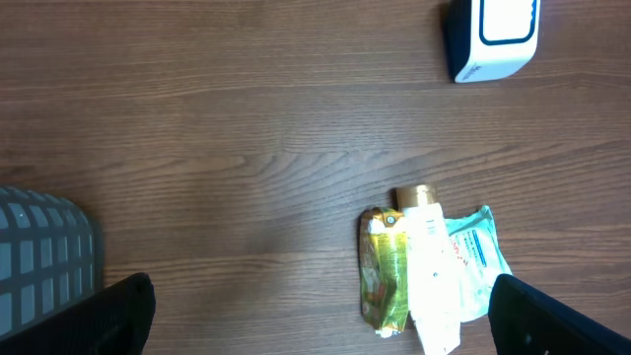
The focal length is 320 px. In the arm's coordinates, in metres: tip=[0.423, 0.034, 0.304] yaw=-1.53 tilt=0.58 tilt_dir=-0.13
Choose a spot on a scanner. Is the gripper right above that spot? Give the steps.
Scanner: at (498, 35)
Going straight down, the gripper lands at: (288, 232)
Offset right in the image ≈ 0.246 m
Offset up in the image ≈ 0.239 m
Image right, in the arm's axes = (cos(yaw), sin(yaw)) = (cos(-1.53), sin(-1.53)) = (0.041, -0.999)
Image up, in the arm's axes = (-sin(yaw), cos(yaw)) = (0.999, 0.041)
Move = offset right * image right + offset up * image up = 0.246 * (0.041, -0.999) + 0.239 * (0.999, 0.041) = (0.249, -0.236) m
Target = tip + move = (0.423, 0.034) + (0.249, -0.236) = (0.672, -0.202) m
Length of the move = sqrt(0.249^2 + (-0.236)^2) = 0.343 m
Lined up (within 0.02 m)? 0.343 >= 0.02, so no
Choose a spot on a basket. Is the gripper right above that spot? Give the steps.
Basket: at (44, 260)
Going straight down, the gripper lands at: (288, 232)
Offset right in the image ≈ -0.202 m
Offset up in the image ≈ -0.017 m
Image right, in the arm's axes = (cos(yaw), sin(yaw)) = (cos(-1.53), sin(-1.53)) = (0.041, -0.999)
Image up, in the arm's axes = (-sin(yaw), cos(yaw)) = (0.999, 0.041)
Move = offset right * image right + offset up * image up = -0.202 * (0.041, -0.999) + (-0.017) * (0.999, 0.041) = (-0.025, 0.201) m
Target = tip + move = (0.423, 0.034) + (-0.025, 0.201) = (0.398, 0.235) m
Length of the move = sqrt((-0.025)^2 + 0.201^2) = 0.203 m
Lined up (within 0.02 m)? 0.203 >= 0.02, so no
